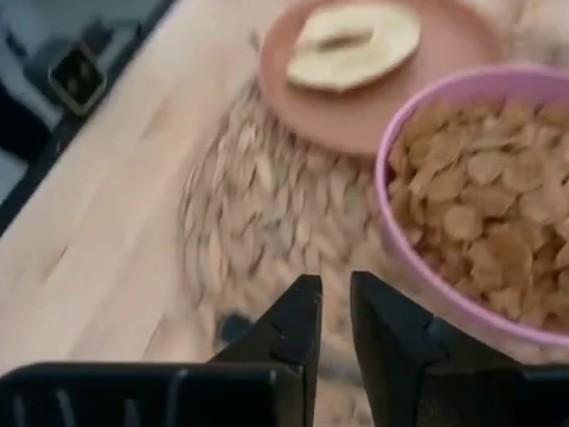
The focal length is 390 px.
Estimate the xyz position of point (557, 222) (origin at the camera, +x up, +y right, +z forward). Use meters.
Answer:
(-0.004, 0.123, 0.164)

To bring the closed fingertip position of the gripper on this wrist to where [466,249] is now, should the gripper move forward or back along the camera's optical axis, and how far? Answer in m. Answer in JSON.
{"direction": "forward", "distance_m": 0.067}

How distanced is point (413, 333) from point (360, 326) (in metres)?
0.025

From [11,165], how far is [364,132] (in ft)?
0.945

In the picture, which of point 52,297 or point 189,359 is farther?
point 52,297

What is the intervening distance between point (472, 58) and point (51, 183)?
0.350 m

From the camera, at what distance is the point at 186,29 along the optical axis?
37.8 cm

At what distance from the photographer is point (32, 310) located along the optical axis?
0.262 meters

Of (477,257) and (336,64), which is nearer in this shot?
(477,257)

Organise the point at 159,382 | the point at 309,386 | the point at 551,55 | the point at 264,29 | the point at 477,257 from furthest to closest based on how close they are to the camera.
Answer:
the point at 264,29 > the point at 551,55 > the point at 477,257 > the point at 309,386 > the point at 159,382

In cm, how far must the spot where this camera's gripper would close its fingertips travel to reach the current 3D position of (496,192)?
10.7

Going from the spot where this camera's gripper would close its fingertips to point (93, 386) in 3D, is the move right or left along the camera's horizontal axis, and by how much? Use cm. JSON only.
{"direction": "left", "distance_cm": 3.3}

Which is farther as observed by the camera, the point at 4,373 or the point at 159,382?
the point at 4,373

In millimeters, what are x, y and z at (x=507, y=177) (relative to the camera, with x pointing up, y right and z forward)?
(17, 102, 169)

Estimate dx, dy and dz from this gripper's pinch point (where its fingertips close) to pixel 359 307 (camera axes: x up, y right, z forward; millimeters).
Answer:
(-3, 2, -19)

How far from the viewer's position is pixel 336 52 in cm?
28.8

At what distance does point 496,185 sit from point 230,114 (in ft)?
0.681

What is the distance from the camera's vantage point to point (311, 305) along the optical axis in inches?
3.12

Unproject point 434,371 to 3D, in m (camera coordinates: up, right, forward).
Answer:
(-0.023, 0.022, 0.053)

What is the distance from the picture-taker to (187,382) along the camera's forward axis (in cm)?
3.4

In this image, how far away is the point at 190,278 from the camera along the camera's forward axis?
252 millimetres

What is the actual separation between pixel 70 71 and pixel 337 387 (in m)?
0.310

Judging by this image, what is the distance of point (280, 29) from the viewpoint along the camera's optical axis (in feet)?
1.033

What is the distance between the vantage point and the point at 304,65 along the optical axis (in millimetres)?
289

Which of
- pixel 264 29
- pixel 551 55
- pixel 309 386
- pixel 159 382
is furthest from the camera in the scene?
pixel 264 29

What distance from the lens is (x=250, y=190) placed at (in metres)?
0.274

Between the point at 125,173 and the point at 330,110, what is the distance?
0.547 ft
